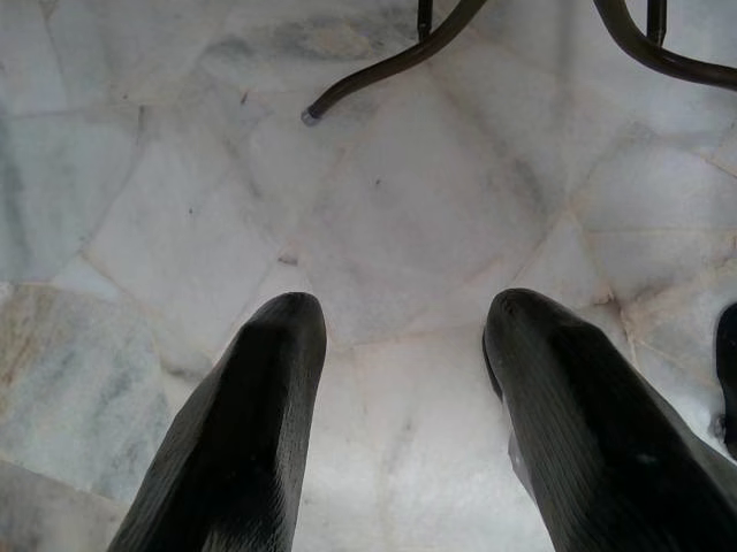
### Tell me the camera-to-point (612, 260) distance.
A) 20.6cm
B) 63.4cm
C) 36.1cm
B) 63.4cm

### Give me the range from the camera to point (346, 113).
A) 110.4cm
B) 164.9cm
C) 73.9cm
C) 73.9cm

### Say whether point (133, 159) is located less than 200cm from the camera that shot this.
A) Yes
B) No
A) Yes

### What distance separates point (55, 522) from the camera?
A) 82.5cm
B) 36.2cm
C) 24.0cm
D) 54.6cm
A) 82.5cm

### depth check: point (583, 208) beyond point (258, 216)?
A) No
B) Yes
A) No

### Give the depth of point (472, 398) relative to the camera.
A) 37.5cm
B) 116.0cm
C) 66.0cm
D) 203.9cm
C) 66.0cm

